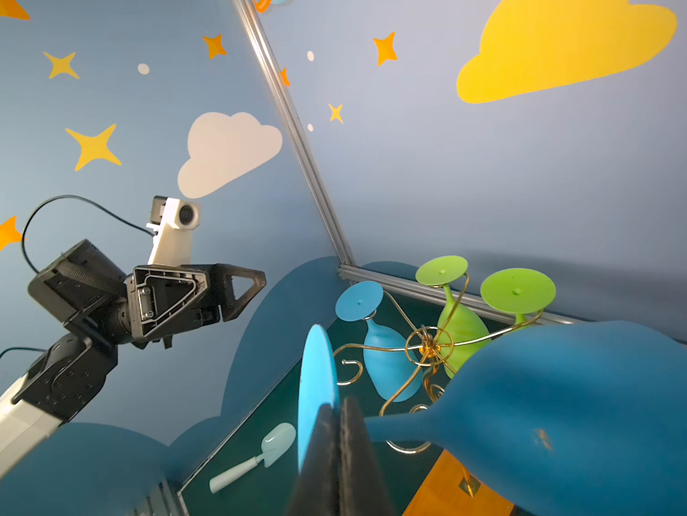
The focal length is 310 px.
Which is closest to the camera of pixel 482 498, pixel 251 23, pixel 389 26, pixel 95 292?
pixel 95 292

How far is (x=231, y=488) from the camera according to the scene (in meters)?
0.69

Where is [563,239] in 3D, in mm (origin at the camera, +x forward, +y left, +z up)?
(564, -389, 33)

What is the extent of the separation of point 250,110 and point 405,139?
1.383 feet

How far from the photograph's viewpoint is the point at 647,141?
416 mm

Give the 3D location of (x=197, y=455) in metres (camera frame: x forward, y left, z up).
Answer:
(0.825, 0.384, -0.479)

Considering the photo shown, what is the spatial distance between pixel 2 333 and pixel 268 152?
645mm

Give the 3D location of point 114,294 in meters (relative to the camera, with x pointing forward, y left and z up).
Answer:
(0.335, 0.253, -0.037)

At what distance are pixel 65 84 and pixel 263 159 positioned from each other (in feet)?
1.38

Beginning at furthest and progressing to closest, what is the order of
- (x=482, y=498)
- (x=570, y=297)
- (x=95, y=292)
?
(x=570, y=297) → (x=482, y=498) → (x=95, y=292)

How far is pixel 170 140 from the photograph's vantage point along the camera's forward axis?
68.0 centimetres

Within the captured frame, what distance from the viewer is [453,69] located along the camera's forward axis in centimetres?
51.4

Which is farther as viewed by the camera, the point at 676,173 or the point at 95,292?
the point at 676,173

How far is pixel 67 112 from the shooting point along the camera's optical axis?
1.834ft

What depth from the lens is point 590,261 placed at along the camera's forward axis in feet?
1.82

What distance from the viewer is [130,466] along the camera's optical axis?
72.6 cm

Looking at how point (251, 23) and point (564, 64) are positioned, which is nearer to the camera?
point (564, 64)

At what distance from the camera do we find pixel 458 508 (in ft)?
1.67

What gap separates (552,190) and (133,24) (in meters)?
0.87

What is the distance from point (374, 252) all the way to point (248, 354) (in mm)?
460

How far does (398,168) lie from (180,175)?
0.51 meters

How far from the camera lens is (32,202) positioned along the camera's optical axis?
21.55 inches
